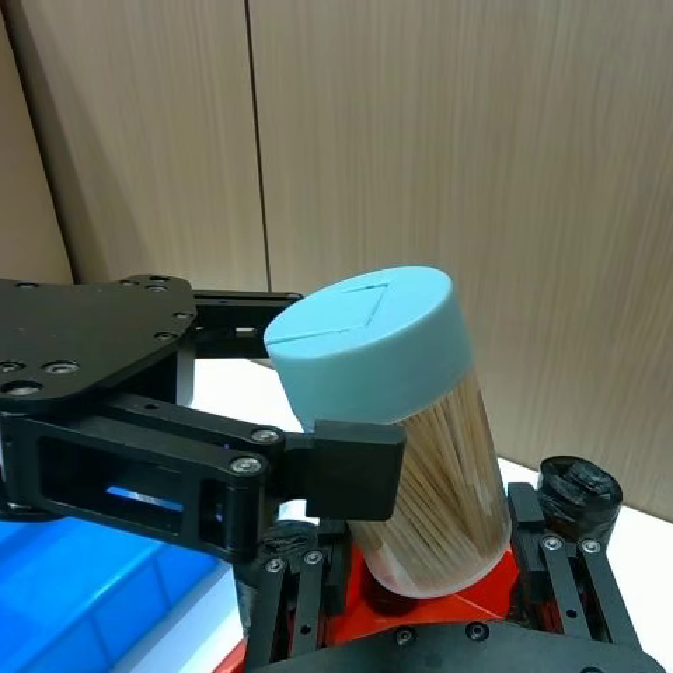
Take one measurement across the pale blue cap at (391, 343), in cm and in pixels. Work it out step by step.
True size ~ 4.2 cm
Edges: (282, 382), (462, 318)
Size in pixels = sqrt((462 - 282)**2 + (382 - 318)**2) = 191 px
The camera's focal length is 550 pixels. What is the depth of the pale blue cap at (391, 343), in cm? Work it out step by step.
Depth = focal length * true size / size in pixels = 550 * 4.2 / 191 = 12.1 cm
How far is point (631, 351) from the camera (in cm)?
45.9
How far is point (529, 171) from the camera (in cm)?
44.3
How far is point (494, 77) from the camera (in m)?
0.429
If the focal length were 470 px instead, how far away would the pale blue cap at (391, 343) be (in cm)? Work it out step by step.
Depth = focal length * true size / size in pixels = 470 * 4.2 / 191 = 10.3 cm
